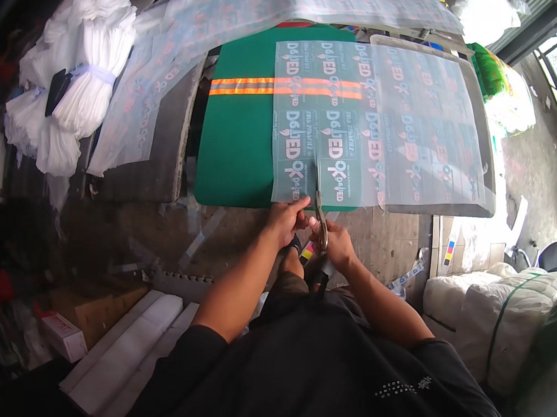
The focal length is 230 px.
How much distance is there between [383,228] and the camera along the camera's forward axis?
127.5 cm

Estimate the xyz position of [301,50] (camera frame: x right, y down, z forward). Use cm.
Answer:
(5.2, -44.9, 54.9)

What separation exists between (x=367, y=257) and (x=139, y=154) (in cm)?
126.7

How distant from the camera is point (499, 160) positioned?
4.417 ft

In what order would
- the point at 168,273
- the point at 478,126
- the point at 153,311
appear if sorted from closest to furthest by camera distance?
the point at 478,126
the point at 153,311
the point at 168,273

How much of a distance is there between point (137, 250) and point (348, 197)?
5.121 ft

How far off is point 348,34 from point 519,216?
90.91 inches

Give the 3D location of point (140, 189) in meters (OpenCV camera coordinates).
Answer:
(-0.401, -0.053, 0.586)

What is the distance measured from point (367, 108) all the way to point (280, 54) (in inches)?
11.37

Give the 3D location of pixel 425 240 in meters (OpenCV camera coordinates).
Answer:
(0.907, 0.205, 1.237)

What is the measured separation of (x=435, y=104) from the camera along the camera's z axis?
49.5 cm

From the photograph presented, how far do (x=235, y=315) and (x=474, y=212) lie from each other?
0.650 metres

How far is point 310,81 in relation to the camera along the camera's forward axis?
538 mm

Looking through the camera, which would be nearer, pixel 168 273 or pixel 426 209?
pixel 426 209

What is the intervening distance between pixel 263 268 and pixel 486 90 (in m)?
1.359

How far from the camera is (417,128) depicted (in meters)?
0.501

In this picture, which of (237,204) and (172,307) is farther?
(172,307)

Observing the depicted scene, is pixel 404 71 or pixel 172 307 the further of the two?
pixel 172 307

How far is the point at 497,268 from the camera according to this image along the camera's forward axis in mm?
1075

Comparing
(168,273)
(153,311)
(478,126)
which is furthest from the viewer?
(168,273)

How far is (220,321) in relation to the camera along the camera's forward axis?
0.326m

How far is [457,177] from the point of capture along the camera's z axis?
48.4cm

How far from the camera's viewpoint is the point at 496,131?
1.199m
